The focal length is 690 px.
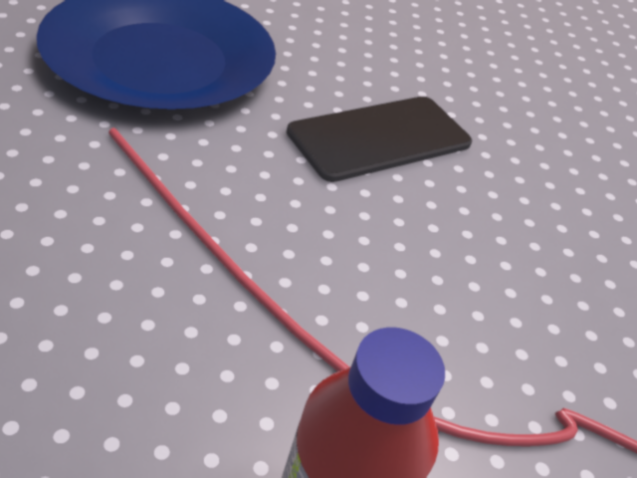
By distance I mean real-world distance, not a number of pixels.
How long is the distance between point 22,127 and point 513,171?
0.374m

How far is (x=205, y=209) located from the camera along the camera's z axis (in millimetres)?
458

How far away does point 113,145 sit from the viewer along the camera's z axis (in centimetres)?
48.7

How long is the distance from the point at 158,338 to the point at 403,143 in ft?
0.843

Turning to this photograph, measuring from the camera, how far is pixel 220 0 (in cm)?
62.5

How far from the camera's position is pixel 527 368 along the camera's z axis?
0.414 meters

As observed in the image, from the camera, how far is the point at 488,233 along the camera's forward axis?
1.620 feet

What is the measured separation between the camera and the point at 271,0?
68.4 centimetres

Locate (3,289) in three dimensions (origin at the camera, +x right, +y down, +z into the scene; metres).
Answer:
(-0.179, 0.029, 0.383)

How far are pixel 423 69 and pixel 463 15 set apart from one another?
5.36 inches

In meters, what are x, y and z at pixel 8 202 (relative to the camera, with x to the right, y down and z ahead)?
(-0.198, -0.023, 0.430)

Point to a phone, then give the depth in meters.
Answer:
(376, 137), 0.537 meters

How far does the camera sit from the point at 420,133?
0.551 metres

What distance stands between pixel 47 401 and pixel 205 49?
0.354 meters

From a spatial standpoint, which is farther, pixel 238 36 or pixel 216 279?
pixel 238 36

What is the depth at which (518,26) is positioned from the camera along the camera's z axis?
740mm

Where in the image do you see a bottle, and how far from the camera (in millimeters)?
(372, 413), 225 millimeters
